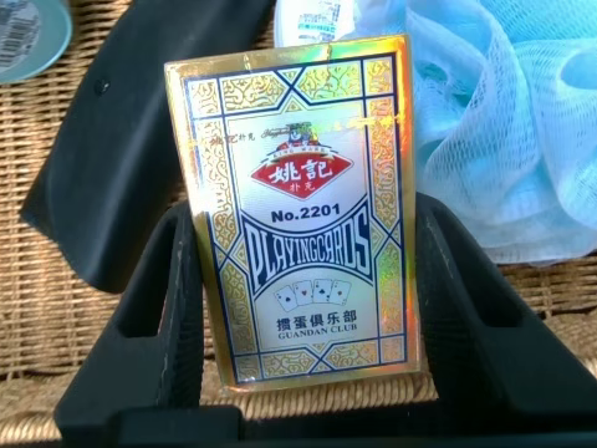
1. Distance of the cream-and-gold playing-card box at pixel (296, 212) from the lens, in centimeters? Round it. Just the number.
10
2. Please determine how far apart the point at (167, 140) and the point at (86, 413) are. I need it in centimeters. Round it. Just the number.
14
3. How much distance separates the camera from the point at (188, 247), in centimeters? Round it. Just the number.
10
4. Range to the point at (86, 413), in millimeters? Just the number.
63
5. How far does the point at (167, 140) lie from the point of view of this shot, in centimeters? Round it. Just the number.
19
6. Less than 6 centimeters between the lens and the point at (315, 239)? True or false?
False
